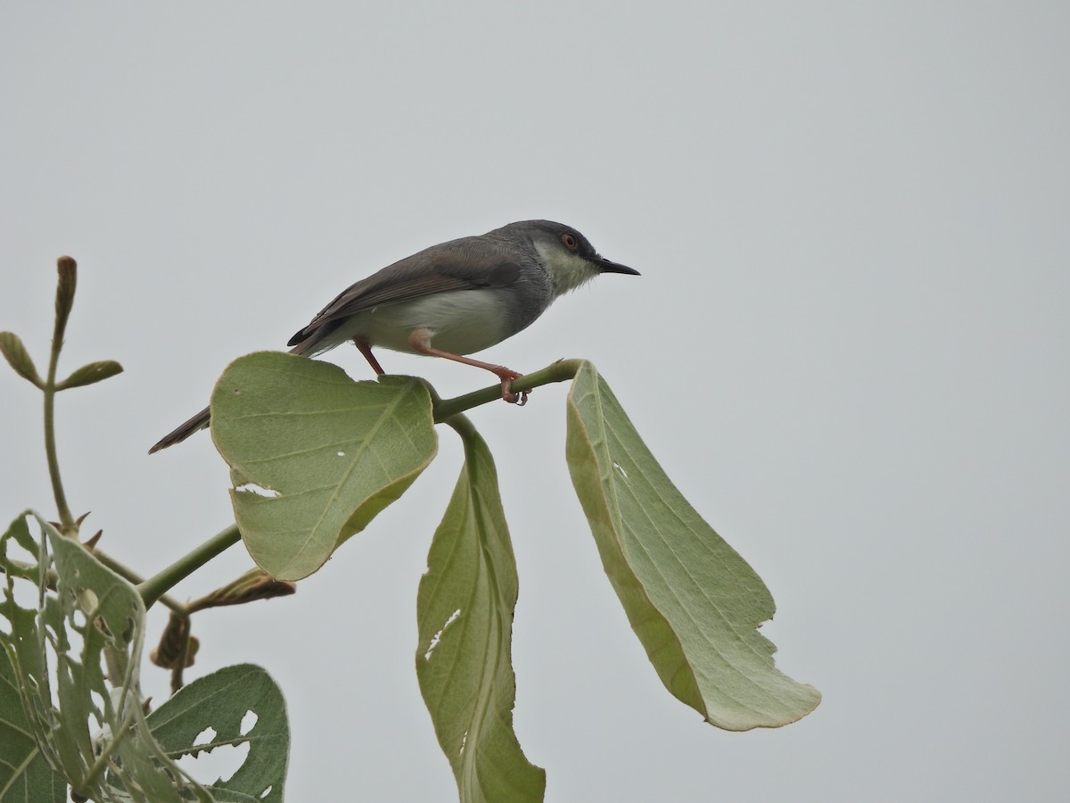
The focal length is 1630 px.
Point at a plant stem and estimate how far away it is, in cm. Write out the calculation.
Pixel: (52, 390)
Endpoints: (60, 531), (62, 257)
Size in the image = √((62 − 60)² + (531 − 257)²) = 274 px
Physical size ≈ 6.4 cm
Depth = focal length × physical size ÷ size in the image = 1630 × 6.4 ÷ 274 = 38.1 cm
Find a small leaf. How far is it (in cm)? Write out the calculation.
Pixel: (675, 575)
Endpoints: (569, 392), (769, 726)
Size in the image = √((769 − 569)² + (726 − 392)²) = 389 px
Physical size ≈ 8.9 cm
Depth = focal length × physical size ÷ size in the image = 1630 × 8.9 ÷ 389 = 37.3 cm
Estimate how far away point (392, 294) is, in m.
0.560
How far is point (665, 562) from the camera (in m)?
0.379
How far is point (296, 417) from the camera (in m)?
0.393
